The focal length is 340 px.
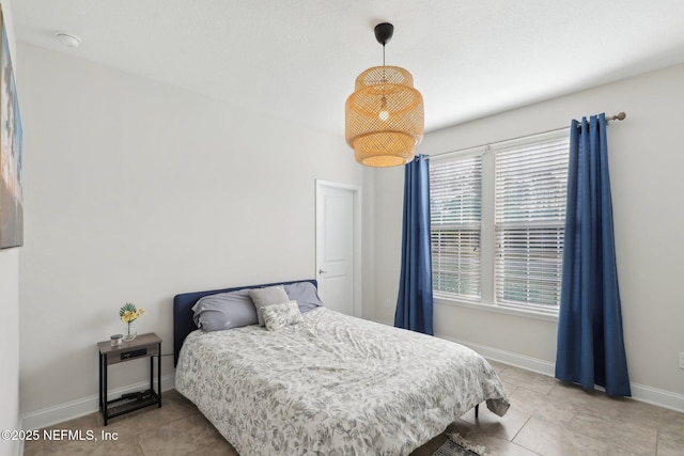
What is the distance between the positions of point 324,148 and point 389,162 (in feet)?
6.95

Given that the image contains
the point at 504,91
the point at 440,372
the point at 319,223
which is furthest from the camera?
the point at 319,223

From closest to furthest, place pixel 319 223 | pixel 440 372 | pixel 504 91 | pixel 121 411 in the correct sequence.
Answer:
pixel 440 372 < pixel 121 411 < pixel 504 91 < pixel 319 223

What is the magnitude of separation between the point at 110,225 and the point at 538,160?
12.5 feet

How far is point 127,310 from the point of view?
2.54m

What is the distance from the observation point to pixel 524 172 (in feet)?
11.0

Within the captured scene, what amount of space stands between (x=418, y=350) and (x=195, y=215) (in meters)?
2.20

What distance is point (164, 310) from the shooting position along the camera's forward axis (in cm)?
285

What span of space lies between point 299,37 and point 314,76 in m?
0.53

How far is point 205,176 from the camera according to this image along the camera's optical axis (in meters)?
3.11

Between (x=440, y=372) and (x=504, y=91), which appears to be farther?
(x=504, y=91)

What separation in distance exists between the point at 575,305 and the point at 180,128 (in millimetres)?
3783

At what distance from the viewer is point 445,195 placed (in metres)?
3.99

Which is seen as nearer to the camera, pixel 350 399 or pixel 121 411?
pixel 350 399

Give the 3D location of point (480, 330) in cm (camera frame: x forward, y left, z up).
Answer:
(366, -150, -111)

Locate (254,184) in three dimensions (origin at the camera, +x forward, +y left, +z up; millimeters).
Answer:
(3471, 896, 451)

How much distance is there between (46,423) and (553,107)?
15.7 ft

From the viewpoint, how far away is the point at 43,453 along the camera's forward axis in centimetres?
203

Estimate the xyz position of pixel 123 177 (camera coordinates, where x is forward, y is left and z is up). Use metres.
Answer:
(2.67, 1.73, 0.40)

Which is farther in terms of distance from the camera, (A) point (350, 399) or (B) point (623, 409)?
(B) point (623, 409)

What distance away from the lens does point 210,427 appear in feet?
7.59

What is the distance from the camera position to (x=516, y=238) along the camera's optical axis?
3.41 meters

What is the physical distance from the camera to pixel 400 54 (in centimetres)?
242
